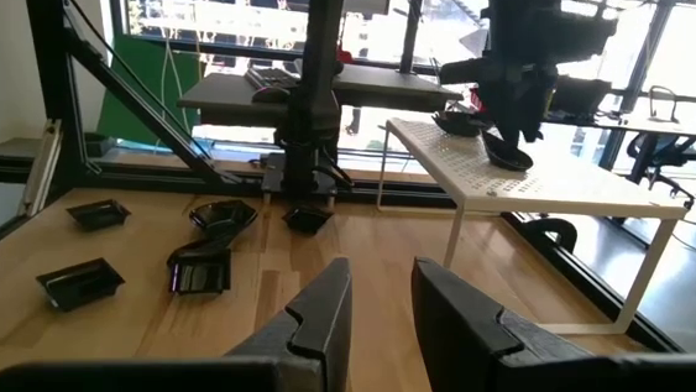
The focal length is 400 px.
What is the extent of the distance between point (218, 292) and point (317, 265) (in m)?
0.13

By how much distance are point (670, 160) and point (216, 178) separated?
385.1cm

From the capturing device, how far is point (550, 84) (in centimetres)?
42.1

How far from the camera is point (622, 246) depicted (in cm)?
262.5

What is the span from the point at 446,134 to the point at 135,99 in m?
0.46

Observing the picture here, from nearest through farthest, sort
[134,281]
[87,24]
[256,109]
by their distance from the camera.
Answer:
[134,281] < [87,24] < [256,109]

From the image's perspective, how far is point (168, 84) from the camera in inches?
112.06

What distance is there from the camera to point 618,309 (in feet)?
1.50

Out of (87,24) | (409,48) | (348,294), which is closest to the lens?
(348,294)

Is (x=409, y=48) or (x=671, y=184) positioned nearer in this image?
(x=409, y=48)

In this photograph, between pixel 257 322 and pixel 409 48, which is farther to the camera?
pixel 409 48

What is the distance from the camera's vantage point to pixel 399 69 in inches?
64.39

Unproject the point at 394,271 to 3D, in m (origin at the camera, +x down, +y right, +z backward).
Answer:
(0.096, 0.060, -0.510)

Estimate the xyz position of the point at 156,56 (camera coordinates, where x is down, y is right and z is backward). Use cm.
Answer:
(-97.8, -134.2, -282.2)

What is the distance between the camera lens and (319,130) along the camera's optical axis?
640 millimetres

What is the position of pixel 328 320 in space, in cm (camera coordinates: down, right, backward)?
(2.1, -0.3, -6.9)

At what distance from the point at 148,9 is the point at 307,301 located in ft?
12.08

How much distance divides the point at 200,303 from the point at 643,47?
428.5 centimetres

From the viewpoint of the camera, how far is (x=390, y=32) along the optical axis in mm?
3177

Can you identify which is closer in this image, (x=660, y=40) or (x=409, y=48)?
(x=409, y=48)

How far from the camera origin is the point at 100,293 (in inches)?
15.56

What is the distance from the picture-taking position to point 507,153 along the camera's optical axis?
44.4 centimetres

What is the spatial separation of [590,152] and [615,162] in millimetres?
258
